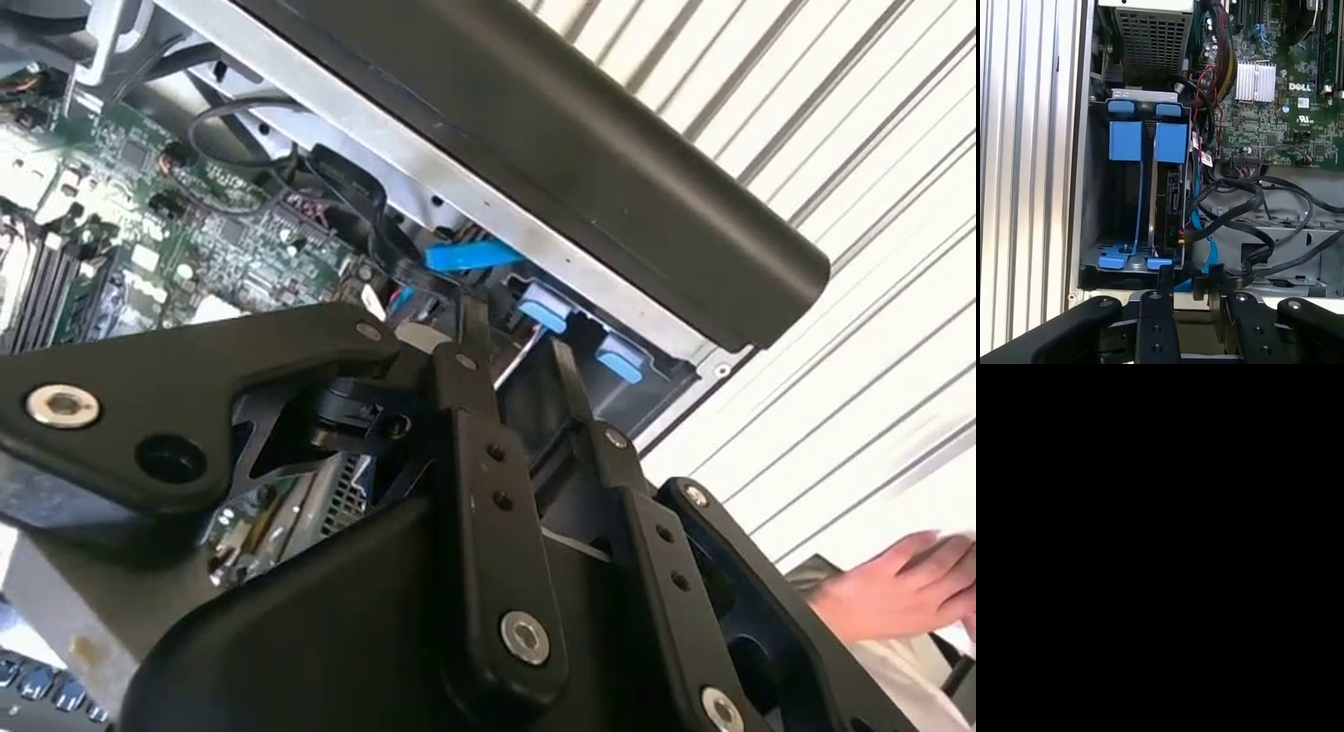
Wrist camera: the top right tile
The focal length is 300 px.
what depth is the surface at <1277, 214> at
around 0.352m
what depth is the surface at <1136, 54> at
around 0.262m
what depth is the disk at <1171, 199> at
around 0.207m
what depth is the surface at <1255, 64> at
around 0.336m
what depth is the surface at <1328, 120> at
around 0.344m
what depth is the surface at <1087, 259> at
around 0.204m
